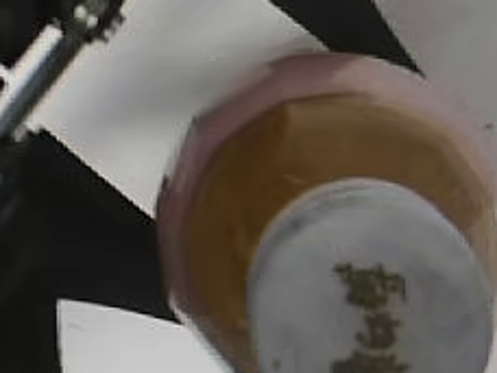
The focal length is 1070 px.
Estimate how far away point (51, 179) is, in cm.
20.7
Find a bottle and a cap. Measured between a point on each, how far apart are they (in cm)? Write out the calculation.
Bottle: pixel (336, 217), depth ≈ 13.2 cm
Cap: pixel (369, 297), depth ≈ 13.0 cm
Difference across the image ≈ 1.0 cm
Depth difference = 13.2 - 13.0 = 0.2 cm
Straight-line distance = √(difference across the image² + depth difference²) = √(1.0² + 0.2²) = 1.0 cm
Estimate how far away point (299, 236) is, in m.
0.13
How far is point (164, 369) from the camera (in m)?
0.35
